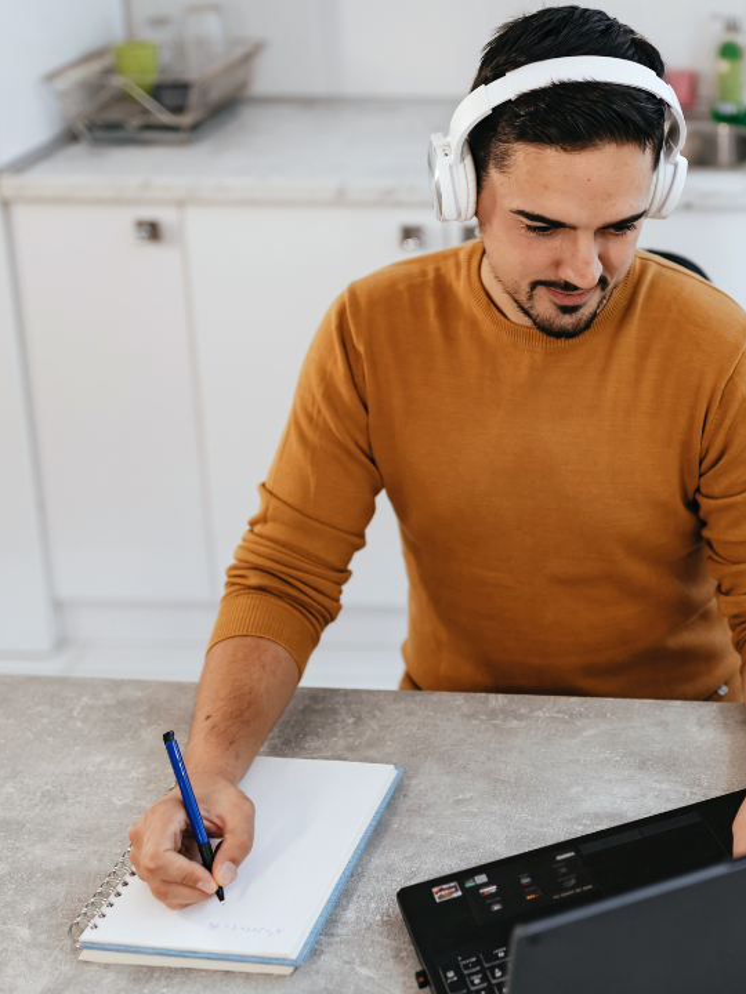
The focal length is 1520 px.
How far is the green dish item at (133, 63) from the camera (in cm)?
283.4
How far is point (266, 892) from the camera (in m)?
1.11
